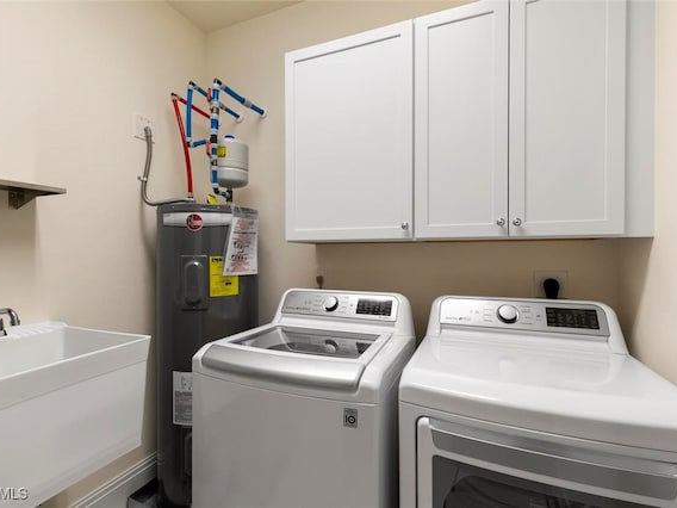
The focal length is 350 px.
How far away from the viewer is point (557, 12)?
125 centimetres

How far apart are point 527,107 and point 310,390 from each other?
4.02 ft

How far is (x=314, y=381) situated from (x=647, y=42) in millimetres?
1510

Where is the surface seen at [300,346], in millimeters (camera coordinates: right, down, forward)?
(-158, 381, 1446)

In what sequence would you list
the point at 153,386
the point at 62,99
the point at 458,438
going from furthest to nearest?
the point at 153,386 → the point at 62,99 → the point at 458,438

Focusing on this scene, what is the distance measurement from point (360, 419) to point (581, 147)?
1156mm

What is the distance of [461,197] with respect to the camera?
4.54 ft

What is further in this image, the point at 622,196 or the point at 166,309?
the point at 166,309

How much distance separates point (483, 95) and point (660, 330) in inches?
38.6

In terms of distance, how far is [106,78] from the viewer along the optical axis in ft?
5.41

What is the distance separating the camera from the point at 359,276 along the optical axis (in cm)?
191

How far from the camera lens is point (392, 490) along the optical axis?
1.05 metres

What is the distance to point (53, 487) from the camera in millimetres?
891

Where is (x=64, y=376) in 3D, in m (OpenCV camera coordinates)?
(-0.73, 0.33, 0.92)

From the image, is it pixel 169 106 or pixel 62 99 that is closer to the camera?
pixel 62 99

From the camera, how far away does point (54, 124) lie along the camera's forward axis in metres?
1.42

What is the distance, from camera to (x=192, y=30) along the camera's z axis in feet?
7.16

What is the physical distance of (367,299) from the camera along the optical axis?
157 centimetres

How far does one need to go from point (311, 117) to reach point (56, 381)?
1347 mm

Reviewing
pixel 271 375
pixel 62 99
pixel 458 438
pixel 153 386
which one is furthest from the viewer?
pixel 153 386

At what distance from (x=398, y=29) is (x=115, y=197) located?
4.97ft

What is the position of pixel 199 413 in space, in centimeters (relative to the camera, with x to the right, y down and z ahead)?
(-48, 55, 120)

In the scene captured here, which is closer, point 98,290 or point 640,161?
point 640,161
